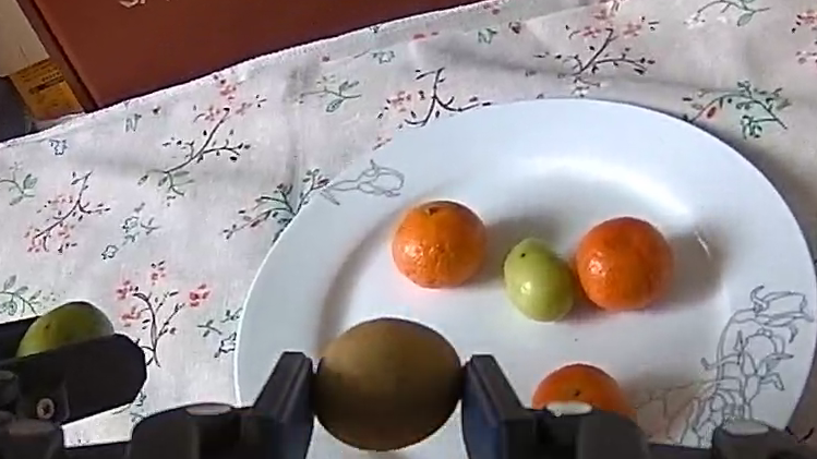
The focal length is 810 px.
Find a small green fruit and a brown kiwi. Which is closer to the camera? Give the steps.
Small green fruit: pixel (537, 281), depth ≈ 26.7 cm
Brown kiwi: pixel (389, 399), depth ≈ 13.6 cm
Depths: 13.6 < 26.7
Answer: brown kiwi
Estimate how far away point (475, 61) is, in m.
0.387
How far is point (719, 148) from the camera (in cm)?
29.4
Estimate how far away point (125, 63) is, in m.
0.448
